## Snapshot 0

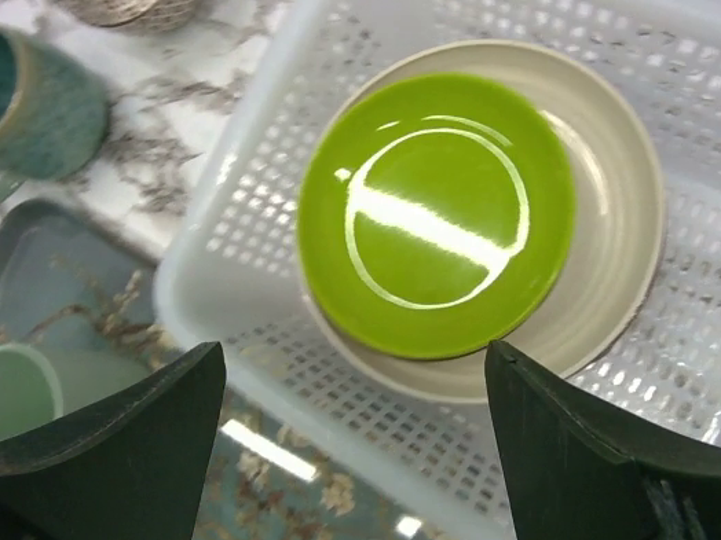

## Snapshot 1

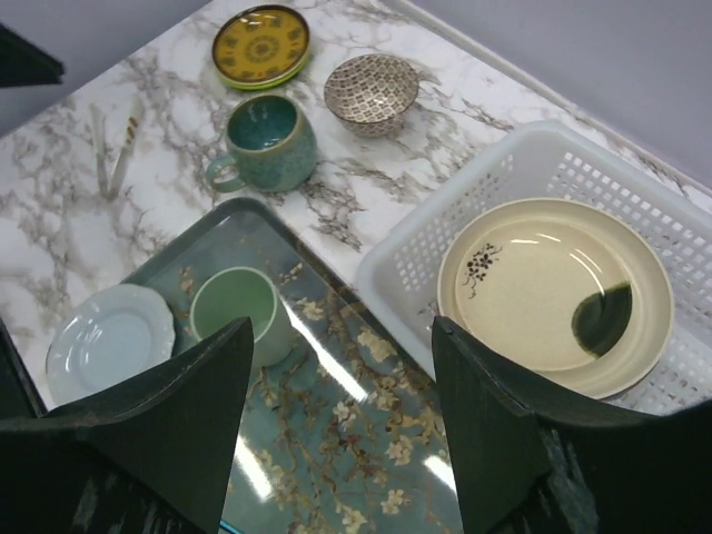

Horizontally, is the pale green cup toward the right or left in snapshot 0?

left

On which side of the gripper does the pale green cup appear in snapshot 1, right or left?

left

